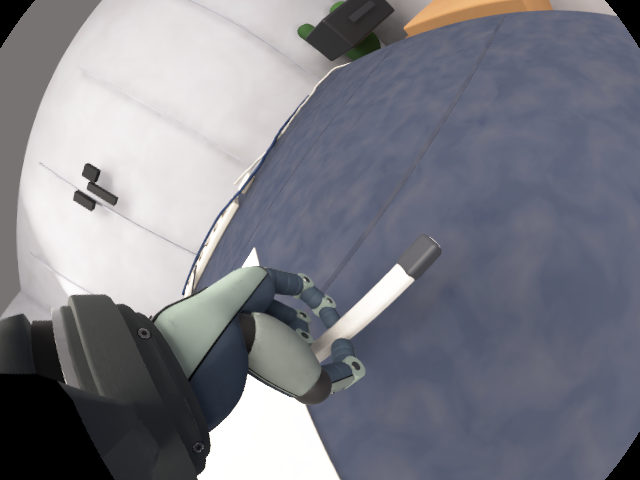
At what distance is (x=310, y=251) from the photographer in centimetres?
29.9

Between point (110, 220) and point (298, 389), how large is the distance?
1.771m

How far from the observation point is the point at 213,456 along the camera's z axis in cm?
24.1

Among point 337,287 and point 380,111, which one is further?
point 380,111

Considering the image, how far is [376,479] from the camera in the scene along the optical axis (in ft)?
0.309

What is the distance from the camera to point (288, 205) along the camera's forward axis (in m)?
0.433

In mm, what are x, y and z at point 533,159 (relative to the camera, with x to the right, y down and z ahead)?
(169, -64, 112)

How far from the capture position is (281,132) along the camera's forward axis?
0.914 m

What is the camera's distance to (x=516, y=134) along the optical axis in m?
0.129

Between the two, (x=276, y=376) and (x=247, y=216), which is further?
(x=247, y=216)

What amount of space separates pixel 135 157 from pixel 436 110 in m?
1.568

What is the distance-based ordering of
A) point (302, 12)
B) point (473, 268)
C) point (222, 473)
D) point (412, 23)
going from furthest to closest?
point (302, 12) → point (412, 23) → point (222, 473) → point (473, 268)

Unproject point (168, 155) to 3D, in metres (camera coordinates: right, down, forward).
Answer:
(-0.939, -0.524, 1.105)

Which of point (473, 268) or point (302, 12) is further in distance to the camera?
point (302, 12)

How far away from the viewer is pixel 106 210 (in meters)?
1.037

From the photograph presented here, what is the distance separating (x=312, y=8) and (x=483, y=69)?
1.597 m

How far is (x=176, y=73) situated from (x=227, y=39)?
37.6 cm

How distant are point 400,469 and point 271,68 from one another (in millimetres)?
1639

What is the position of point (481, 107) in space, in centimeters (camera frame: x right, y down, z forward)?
(17.4, -14.3, 16.8)

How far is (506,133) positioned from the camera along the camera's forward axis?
138 mm

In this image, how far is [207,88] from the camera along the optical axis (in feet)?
3.352

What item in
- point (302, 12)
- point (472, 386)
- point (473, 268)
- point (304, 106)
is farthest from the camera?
point (302, 12)

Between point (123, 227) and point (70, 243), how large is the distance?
59.9 centimetres
